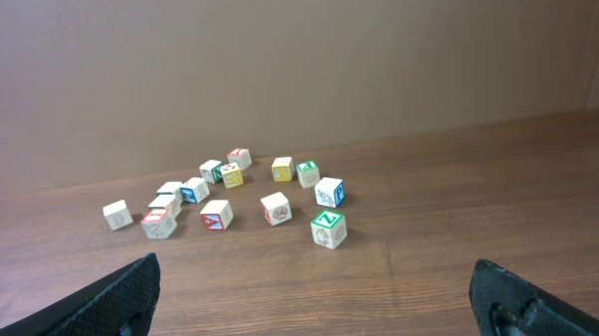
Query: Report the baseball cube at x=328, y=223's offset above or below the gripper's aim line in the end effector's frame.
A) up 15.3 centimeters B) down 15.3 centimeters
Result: B
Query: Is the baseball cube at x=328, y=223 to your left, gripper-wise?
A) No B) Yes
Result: A
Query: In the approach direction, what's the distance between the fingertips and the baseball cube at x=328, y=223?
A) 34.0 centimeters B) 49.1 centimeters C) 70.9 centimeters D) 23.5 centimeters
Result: D
